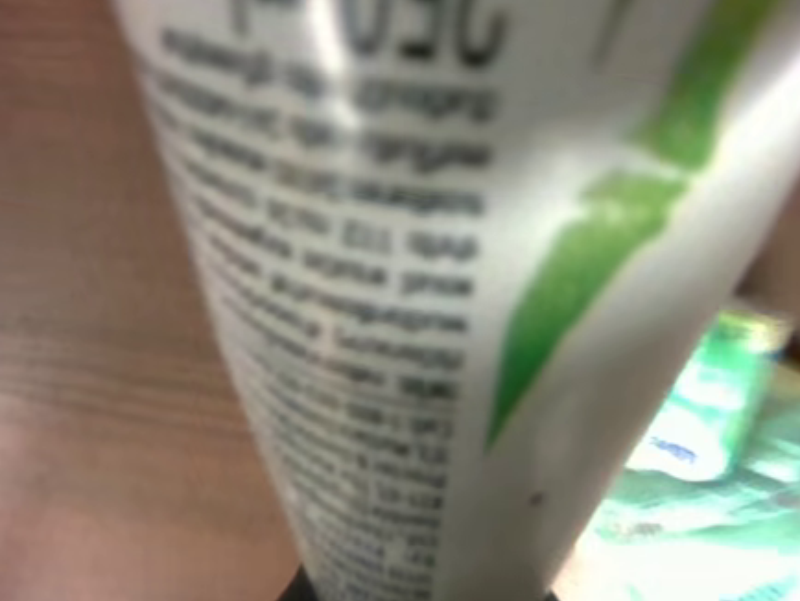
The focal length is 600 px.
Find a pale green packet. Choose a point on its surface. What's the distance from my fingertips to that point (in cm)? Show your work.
Where the fingertips would meet: at (417, 505), depth ~ 9.5 cm
Pale green packet: at (692, 443), depth ~ 29.0 cm
Forward = object depth - fingertip depth = 29.0 - 9.5 = 19.5 cm
Right of the fingertips ~ 13.3 cm
Down from the fingertips ~ 4.2 cm
Distance = sqrt(forward**2 + right**2 + down**2) = sqrt(19.5**2 + 13.3**2 + 4.2**2) = 24.0 cm
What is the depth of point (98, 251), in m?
0.295
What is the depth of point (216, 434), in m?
0.314
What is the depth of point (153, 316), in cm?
30.1
